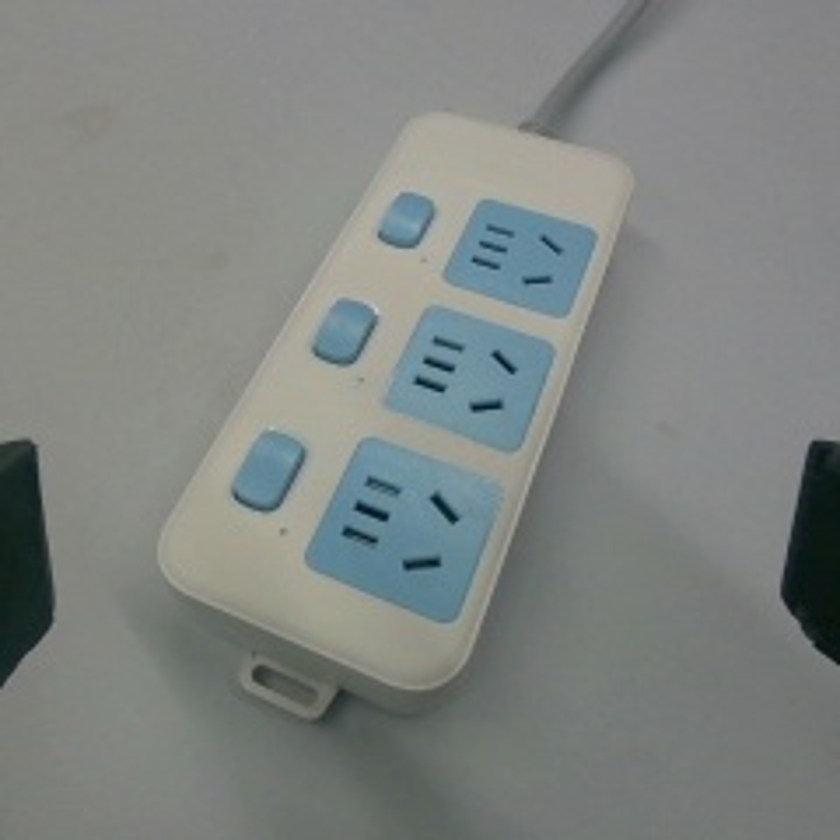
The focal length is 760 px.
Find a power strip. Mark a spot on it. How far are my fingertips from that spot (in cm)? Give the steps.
Where the fingertips would meet: pixel (409, 463), depth ≈ 11.2 cm
Power strip: pixel (337, 533), depth ≈ 16.2 cm
Forward = object depth − fingertip depth = 16.2 − 11.2 = 5.0 cm
Right of the fingertips ≈ -1.1 cm
Down from the fingertips ≈ 1.8 cm
Distance = √(forward² + right² + down²) = √(5.0² + (-1.1)² + 1.8²) = 5.4 cm
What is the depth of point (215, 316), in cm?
22.9
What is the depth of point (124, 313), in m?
0.230
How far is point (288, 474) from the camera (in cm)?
16.9
